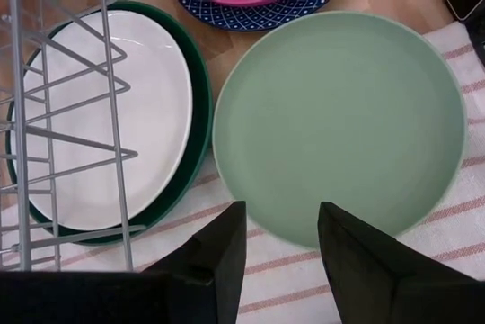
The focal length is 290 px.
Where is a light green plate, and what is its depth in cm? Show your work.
Position in the image: (339, 130)
Edges: (214, 145), (463, 108)
Apparent size = √((463 − 214)² + (145 − 108)²) = 252 px
True size ≈ 19.9 cm
Depth = focal length × true size ÷ apparent size = 290 × 19.9 ÷ 252 = 22.9 cm
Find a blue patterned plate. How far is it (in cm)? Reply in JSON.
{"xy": [265, 17], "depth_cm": 27.6}
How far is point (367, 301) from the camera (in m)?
0.068
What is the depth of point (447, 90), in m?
0.219
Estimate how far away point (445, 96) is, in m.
0.222
